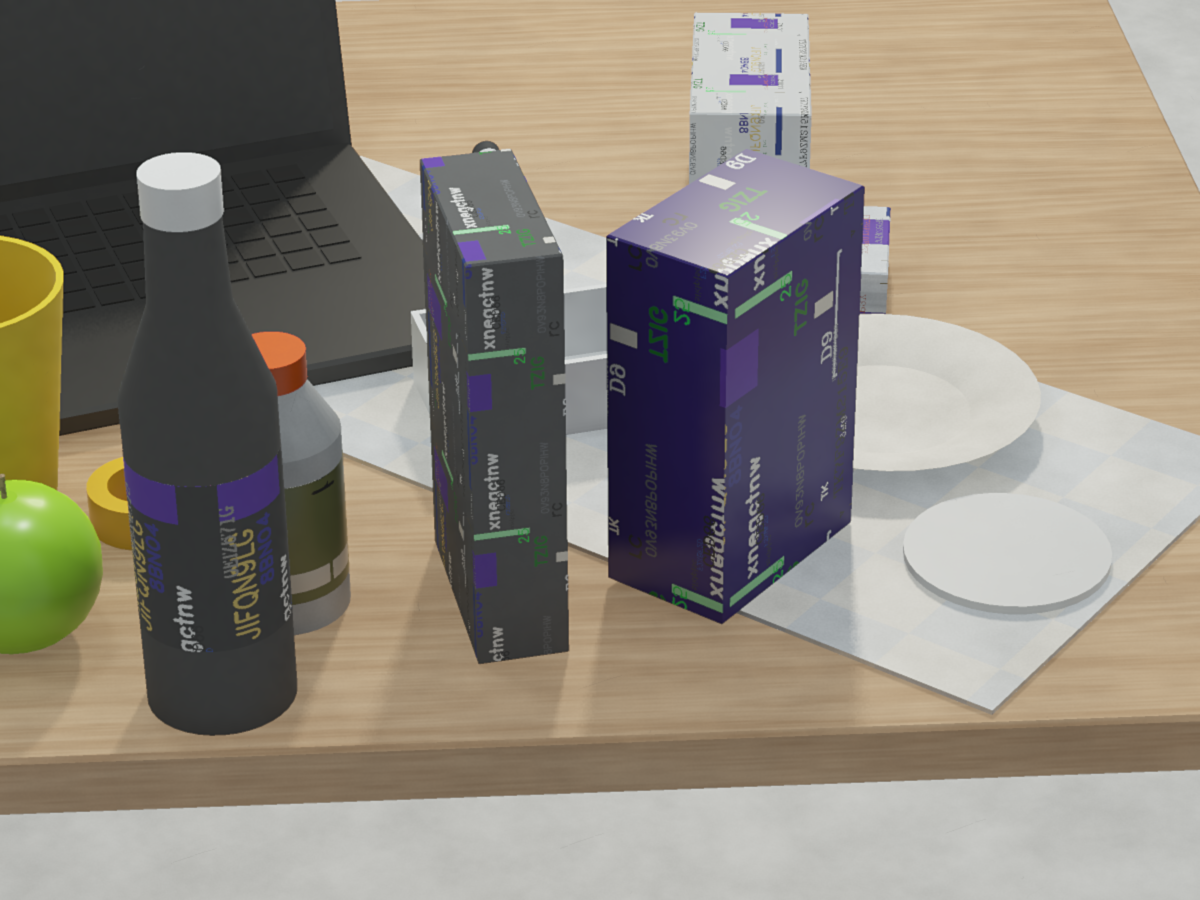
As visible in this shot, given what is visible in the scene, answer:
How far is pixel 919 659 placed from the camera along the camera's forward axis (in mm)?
1271

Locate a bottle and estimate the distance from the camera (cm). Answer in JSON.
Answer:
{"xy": [203, 473], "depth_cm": 117.2}

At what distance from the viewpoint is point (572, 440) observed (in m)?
1.419

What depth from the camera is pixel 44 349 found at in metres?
1.307

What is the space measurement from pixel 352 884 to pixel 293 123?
0.651 m

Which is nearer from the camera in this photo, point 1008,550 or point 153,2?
point 1008,550

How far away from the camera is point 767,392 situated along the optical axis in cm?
126.2

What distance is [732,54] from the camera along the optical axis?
5.252 feet

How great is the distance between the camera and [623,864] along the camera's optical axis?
2.119 metres

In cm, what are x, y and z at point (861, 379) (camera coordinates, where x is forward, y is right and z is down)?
(145.6, 12.1, -3.3)

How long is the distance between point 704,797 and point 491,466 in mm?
990

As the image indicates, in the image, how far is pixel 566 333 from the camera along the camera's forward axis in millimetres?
1472

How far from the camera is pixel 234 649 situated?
3.986 ft

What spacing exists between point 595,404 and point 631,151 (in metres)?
0.294

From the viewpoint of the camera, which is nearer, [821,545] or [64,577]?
[64,577]

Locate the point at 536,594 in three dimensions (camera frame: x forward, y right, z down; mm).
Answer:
(1262, -25, 58)

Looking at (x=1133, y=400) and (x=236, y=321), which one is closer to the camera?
(x=236, y=321)

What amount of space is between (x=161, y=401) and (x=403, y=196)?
0.484m
